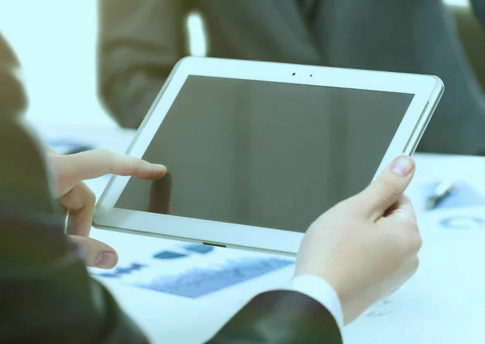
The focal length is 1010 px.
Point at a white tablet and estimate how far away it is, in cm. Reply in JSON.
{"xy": [264, 150], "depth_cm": 90.3}
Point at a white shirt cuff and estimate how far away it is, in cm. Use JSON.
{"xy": [319, 294], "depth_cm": 71.4}
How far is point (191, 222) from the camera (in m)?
0.89
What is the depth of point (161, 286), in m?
0.91
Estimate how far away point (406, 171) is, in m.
0.80
